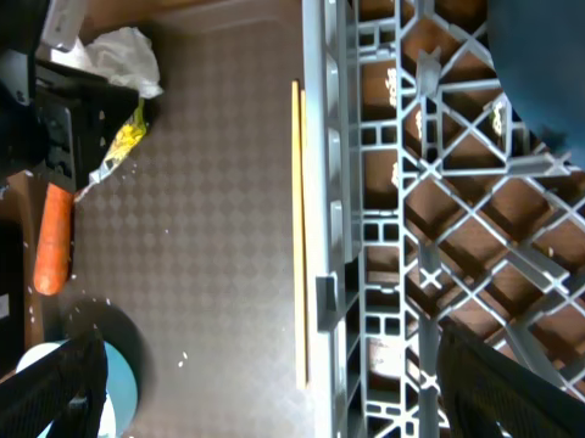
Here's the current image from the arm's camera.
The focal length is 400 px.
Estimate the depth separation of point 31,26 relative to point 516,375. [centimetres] 13.4
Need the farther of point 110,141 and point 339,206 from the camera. point 110,141
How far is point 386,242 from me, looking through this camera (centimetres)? 27.6
